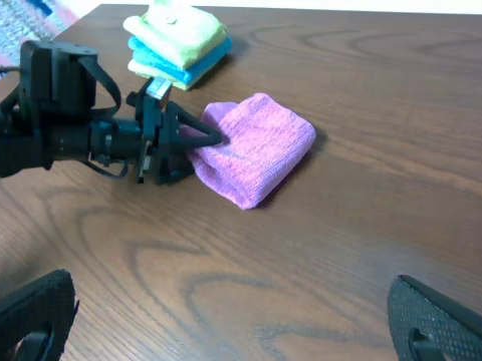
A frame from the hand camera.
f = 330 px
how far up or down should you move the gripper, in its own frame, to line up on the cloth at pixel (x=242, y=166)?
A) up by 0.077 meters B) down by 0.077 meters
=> B
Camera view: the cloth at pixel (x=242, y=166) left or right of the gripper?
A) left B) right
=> B
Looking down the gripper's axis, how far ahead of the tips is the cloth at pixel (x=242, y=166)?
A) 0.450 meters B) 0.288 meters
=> B
